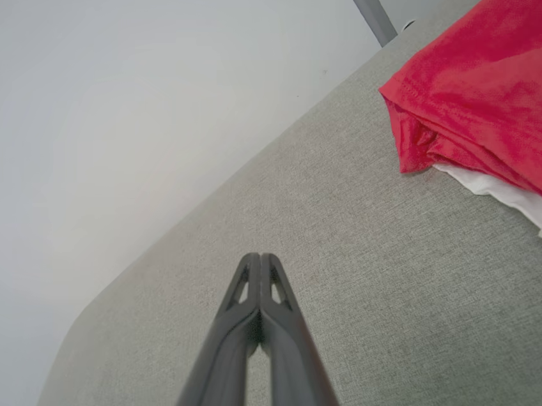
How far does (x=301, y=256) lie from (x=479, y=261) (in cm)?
12.2

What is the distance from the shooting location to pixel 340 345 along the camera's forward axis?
0.196m

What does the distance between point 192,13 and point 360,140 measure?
391 mm

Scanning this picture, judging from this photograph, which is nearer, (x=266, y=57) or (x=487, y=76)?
(x=487, y=76)

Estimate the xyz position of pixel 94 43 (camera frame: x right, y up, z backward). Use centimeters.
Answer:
(-28.0, 25.5, -48.5)

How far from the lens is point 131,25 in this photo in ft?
1.609

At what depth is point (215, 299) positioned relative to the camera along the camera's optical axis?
30.2cm

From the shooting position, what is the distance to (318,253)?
24.6 centimetres

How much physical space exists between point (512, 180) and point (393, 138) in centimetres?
10.4

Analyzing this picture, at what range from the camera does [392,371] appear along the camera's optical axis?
0.170 metres

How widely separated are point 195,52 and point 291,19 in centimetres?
17.1

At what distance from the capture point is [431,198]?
20.9 centimetres

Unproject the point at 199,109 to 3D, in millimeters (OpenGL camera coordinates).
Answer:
(-134, 177, -590)

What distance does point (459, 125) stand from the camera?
199 mm

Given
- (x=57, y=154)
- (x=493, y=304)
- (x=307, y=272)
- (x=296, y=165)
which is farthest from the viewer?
(x=57, y=154)

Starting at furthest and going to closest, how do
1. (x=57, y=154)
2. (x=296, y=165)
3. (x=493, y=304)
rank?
(x=57, y=154) > (x=296, y=165) > (x=493, y=304)

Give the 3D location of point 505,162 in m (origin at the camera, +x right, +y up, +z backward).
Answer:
(0.127, 0.022, -0.174)

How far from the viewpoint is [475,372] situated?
0.147 m

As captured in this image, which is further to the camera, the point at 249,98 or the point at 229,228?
the point at 249,98

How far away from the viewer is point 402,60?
12.97 inches

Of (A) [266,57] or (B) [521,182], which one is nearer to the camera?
(B) [521,182]

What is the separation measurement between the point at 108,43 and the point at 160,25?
0.286 ft

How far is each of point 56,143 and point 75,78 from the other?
11.7 cm
